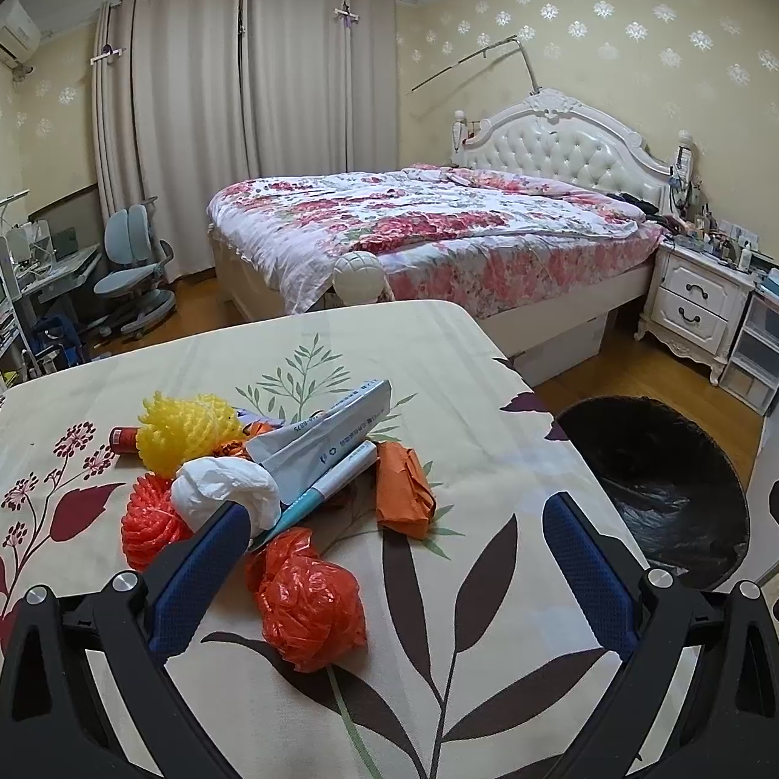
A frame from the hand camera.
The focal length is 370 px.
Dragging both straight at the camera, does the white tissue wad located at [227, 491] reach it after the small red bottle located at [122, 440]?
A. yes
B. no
B

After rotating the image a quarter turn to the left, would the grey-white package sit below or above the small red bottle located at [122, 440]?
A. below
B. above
B

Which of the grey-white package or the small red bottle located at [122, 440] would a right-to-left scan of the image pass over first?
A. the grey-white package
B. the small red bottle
A

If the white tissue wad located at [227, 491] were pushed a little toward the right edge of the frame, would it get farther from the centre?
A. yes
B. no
B

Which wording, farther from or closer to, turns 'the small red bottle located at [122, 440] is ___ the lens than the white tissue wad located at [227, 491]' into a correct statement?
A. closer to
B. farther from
B

